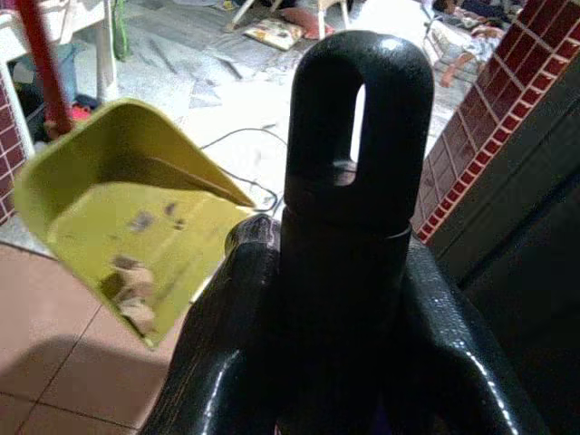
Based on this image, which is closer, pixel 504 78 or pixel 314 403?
pixel 314 403

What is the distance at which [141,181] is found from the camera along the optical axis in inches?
22.57

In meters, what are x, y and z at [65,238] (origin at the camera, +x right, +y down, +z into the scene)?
(-0.303, 0.034, 0.494)

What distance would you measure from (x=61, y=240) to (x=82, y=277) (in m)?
0.068

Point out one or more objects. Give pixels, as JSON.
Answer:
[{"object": "broom handle", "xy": [47, 68]}]

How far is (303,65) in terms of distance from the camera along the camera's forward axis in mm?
63

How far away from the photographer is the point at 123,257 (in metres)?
0.507

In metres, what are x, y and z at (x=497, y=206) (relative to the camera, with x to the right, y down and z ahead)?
(0.329, -0.012, 0.584)

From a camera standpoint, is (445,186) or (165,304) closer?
(165,304)

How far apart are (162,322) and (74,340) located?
0.437 m

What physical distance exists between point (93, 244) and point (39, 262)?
0.507 meters

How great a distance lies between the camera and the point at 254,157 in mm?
1366

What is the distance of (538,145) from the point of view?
0.506 metres

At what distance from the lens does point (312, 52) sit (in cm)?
6.3

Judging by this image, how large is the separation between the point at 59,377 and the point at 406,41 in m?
0.906

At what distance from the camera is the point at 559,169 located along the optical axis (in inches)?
20.54

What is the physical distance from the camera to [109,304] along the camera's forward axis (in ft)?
1.486
